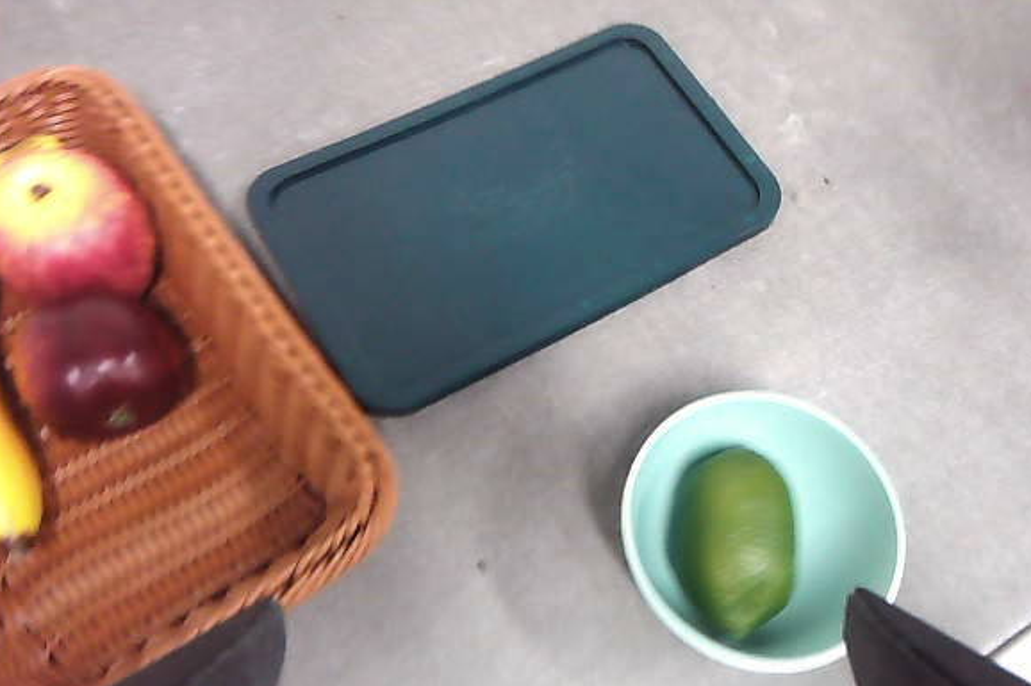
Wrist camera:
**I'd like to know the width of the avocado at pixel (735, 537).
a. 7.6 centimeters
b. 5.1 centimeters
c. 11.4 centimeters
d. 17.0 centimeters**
b

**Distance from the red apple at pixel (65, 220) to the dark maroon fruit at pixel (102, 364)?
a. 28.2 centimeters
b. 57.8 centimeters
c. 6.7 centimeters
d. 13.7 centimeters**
c

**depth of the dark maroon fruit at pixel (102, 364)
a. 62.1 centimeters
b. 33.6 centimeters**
b

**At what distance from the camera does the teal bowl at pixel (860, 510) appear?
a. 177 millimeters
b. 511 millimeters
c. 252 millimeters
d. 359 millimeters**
d

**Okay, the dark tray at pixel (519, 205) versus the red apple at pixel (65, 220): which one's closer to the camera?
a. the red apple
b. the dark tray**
a

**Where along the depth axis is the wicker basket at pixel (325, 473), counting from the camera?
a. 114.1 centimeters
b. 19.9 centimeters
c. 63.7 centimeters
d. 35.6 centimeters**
d

